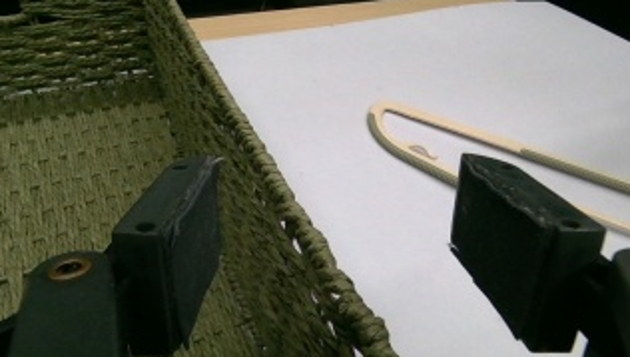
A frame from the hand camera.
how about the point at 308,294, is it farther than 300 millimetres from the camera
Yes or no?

No.

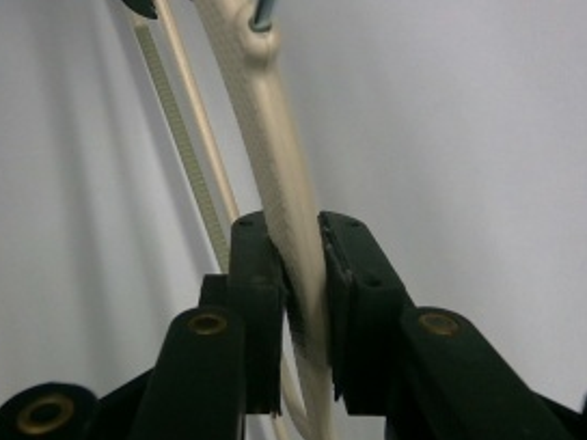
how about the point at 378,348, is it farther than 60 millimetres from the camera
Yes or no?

Yes.

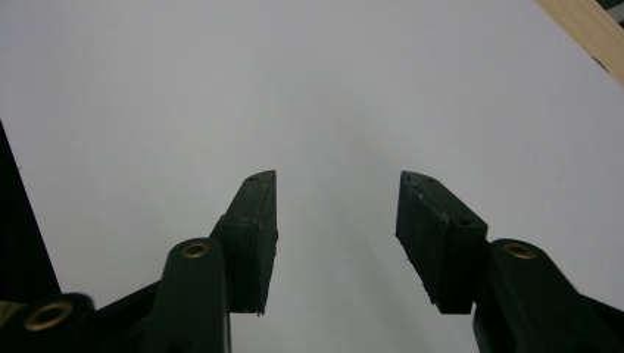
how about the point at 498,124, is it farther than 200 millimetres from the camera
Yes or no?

Yes.

